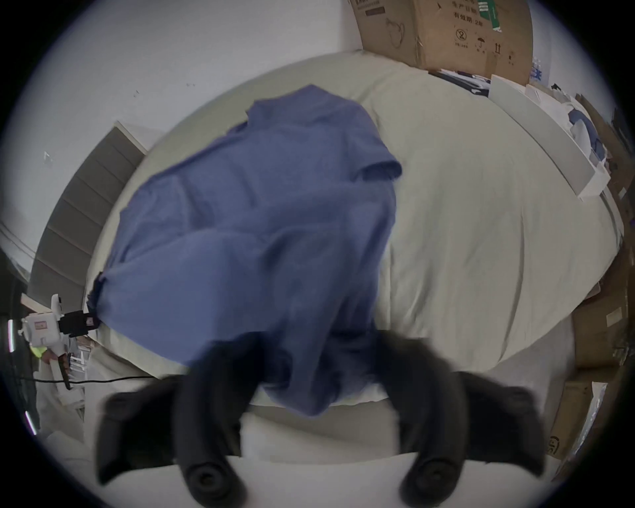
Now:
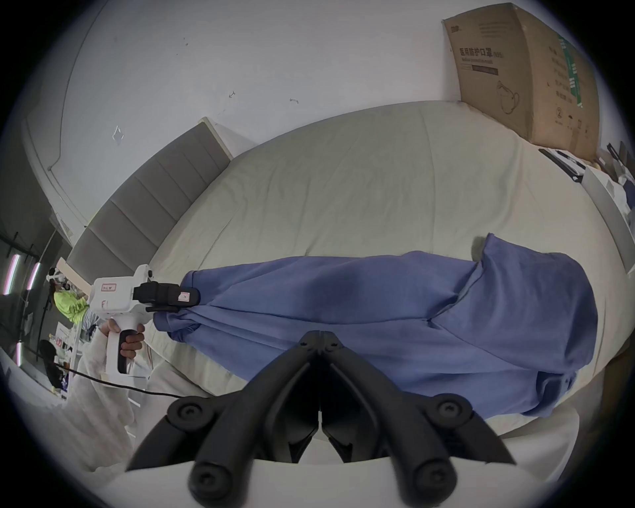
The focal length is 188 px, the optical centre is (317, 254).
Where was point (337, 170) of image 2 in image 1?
[190, 146]
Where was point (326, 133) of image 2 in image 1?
[208, 110]
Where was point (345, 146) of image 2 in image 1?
[210, 120]
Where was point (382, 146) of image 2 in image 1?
[235, 110]
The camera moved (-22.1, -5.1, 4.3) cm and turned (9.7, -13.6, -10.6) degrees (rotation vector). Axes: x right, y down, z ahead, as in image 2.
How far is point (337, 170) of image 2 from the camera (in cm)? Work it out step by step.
Same point in image 1: (190, 146)
Lens distortion: too large to triangulate
Depth by eye ≈ 41.5 cm
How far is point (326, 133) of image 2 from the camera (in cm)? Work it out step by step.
Same point in image 1: (208, 110)
Lens distortion: too large to triangulate
Depth by eye ≈ 64.9 cm
